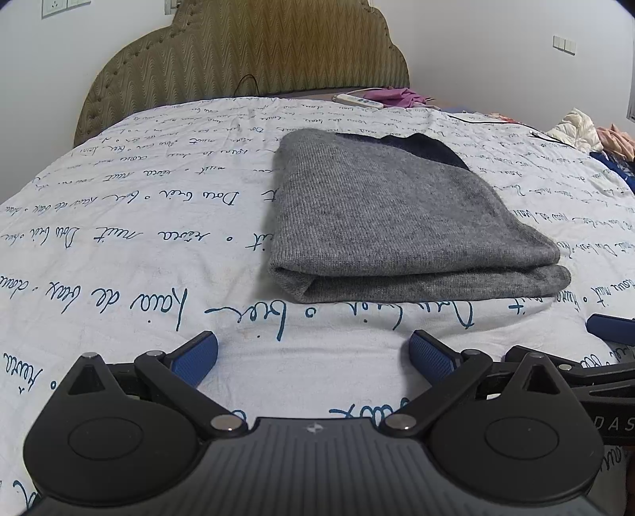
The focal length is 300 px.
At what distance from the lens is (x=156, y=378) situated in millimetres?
75

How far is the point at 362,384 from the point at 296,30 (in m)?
1.36

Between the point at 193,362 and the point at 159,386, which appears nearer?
the point at 159,386

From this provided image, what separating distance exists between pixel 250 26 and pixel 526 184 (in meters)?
1.07

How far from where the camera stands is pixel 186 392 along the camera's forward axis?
0.07 m

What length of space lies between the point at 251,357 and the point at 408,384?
74 millimetres

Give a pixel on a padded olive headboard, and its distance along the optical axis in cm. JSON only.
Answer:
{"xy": [246, 52], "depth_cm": 89.0}

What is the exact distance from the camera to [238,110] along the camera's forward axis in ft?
1.85

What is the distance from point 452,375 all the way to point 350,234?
92 millimetres

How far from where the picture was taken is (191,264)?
17.6cm

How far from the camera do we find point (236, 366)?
5.15 inches

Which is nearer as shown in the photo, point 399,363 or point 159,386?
point 159,386

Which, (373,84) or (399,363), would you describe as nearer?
(399,363)

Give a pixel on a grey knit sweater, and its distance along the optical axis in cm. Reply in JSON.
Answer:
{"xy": [389, 214], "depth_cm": 16.5}

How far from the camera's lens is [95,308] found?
0.14 metres

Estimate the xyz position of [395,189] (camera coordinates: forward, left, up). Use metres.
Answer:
(0.187, -0.053, 0.049)

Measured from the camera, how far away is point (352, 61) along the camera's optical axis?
133.0 centimetres

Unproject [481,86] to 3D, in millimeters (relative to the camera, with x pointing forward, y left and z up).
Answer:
(1560, -1165, 1241)

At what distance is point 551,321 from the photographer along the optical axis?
14.8 centimetres

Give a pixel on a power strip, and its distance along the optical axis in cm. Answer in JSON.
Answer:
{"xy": [359, 100], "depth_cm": 89.7}
